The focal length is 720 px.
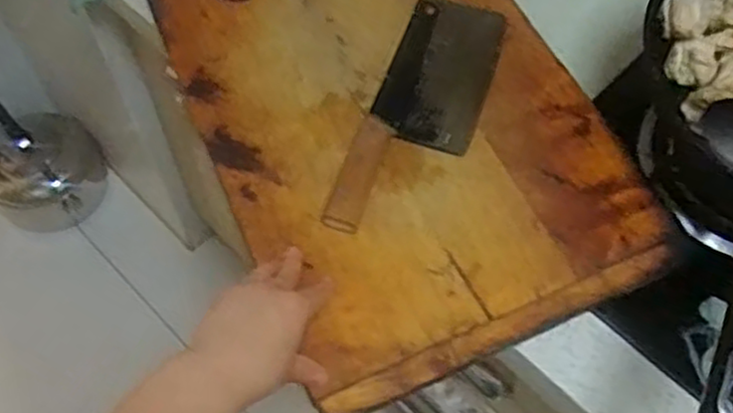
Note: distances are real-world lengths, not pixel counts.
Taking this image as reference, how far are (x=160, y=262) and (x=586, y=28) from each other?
1202 mm

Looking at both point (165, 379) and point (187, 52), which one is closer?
point (165, 379)

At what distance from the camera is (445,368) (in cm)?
57.6

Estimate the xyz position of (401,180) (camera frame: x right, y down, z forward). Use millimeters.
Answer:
(32, -24, 650)

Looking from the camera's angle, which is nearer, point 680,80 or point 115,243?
point 680,80

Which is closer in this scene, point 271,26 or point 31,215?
point 271,26

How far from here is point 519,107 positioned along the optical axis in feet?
2.239

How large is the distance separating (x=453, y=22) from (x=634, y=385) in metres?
0.400

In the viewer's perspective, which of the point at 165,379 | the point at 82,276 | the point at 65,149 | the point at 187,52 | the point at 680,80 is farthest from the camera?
the point at 82,276

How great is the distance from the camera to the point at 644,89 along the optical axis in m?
0.721

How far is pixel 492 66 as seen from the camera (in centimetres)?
71.0

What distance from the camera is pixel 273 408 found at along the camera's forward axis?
4.630 feet

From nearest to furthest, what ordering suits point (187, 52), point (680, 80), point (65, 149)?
1. point (680, 80)
2. point (187, 52)
3. point (65, 149)

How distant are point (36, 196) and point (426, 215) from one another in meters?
1.223

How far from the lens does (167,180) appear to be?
1338 millimetres

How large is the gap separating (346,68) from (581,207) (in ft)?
0.881

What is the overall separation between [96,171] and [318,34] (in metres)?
0.998

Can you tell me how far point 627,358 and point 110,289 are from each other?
137.0 centimetres

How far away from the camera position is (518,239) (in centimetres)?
61.8

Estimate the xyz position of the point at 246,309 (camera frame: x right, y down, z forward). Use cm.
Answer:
(-8.1, 6.9, 48.9)

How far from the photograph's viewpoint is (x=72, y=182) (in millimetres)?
1565

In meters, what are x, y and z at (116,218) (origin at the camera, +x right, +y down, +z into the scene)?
(-0.565, 0.025, 1.643)

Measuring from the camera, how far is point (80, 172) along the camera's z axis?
1545 mm
